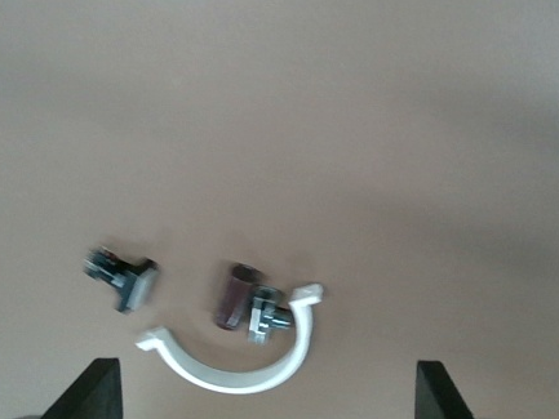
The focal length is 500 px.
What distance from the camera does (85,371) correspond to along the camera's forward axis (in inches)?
5.73

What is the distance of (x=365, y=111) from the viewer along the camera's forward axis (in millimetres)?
421

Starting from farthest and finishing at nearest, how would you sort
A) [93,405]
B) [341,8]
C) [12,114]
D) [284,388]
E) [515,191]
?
[284,388] → [12,114] → [515,191] → [341,8] → [93,405]

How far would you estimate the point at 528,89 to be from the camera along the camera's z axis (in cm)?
39.5

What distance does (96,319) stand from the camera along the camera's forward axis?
542 mm

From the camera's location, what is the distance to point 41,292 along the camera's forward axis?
538 millimetres

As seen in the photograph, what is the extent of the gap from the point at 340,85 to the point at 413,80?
61 millimetres

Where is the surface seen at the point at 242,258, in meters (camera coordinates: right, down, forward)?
(-0.036, 0.047, 0.490)

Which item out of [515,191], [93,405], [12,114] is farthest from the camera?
[12,114]

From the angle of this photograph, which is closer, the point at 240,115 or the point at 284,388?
the point at 240,115

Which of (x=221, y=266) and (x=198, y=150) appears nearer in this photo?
(x=198, y=150)

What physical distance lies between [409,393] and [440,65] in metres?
0.34

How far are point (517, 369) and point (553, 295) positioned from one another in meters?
0.09

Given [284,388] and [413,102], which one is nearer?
[413,102]

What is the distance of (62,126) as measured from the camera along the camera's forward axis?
1.524 ft

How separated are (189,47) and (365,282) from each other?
0.27 meters

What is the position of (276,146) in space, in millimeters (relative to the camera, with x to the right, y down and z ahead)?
(-2, -56, 443)

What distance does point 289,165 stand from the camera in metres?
0.45

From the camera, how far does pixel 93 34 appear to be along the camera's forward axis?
0.43 m

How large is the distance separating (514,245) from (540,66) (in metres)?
0.16

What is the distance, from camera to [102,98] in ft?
1.47

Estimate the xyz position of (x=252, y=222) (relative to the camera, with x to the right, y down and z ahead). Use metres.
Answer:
(-0.025, 0.012, 0.474)

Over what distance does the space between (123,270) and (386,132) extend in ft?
0.94
